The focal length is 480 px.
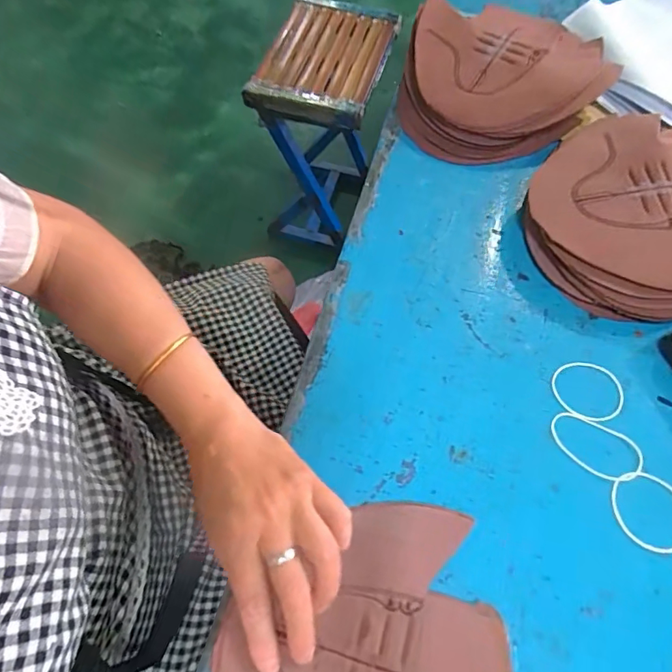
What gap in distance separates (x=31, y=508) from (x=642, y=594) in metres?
0.370

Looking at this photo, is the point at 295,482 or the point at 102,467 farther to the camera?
the point at 102,467

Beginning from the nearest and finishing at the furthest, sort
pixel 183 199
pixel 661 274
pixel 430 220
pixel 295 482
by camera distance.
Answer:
pixel 295 482 < pixel 661 274 < pixel 430 220 < pixel 183 199

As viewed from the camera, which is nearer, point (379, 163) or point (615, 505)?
point (615, 505)

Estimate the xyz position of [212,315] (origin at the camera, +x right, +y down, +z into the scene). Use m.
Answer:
(-0.152, -0.025, 0.596)

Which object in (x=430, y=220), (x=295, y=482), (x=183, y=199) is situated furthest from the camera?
(x=183, y=199)

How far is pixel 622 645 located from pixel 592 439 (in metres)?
0.131

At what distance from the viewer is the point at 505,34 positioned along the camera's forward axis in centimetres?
50.1

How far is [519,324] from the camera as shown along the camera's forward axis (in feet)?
1.330

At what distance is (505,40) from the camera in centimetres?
49.0

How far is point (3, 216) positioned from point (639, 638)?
1.603ft

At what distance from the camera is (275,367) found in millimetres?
576

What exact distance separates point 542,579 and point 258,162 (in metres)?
1.272

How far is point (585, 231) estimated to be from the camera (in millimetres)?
397

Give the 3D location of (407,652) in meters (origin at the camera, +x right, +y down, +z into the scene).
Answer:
(0.043, 0.190, 0.291)

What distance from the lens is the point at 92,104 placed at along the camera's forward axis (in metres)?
1.588

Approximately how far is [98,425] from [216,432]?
0.344ft

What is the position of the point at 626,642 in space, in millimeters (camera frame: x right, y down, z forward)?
(186, 196, 306)

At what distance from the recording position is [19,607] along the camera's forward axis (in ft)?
0.739

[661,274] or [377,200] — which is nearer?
[661,274]

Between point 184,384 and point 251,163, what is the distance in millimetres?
1146

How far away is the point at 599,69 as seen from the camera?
1.598ft

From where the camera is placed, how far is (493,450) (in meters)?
0.360
